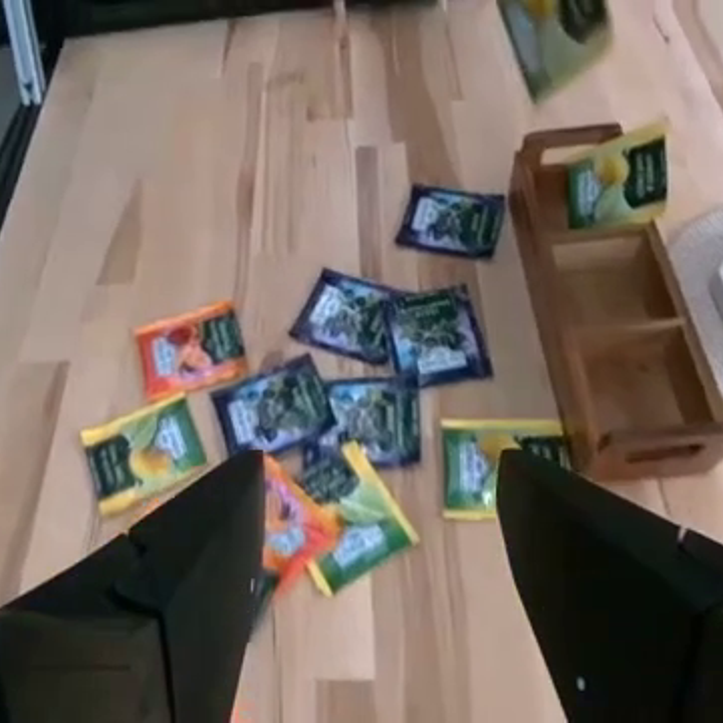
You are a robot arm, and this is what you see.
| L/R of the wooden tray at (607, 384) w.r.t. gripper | right |
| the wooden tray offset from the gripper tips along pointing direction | 0.29 m |
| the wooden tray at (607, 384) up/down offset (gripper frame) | down: 0.10 m |
